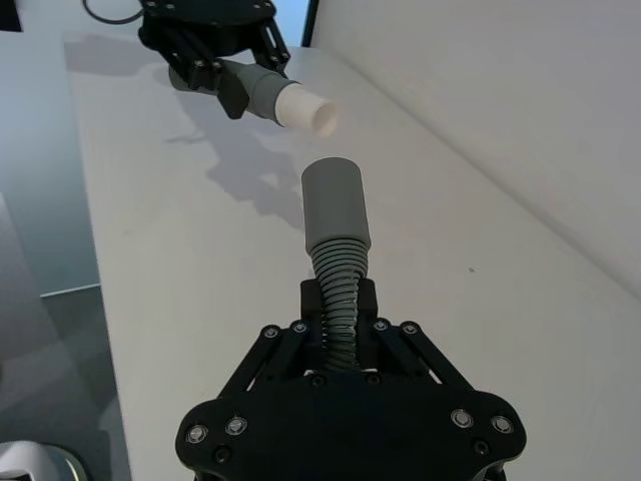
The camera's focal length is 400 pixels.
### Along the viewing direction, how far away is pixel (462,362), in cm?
29.7 centimetres

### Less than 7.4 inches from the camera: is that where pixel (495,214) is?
No

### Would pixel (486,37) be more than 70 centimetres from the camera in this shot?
No

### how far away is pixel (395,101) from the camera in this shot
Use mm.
687 millimetres

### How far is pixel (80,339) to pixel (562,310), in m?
1.036 metres

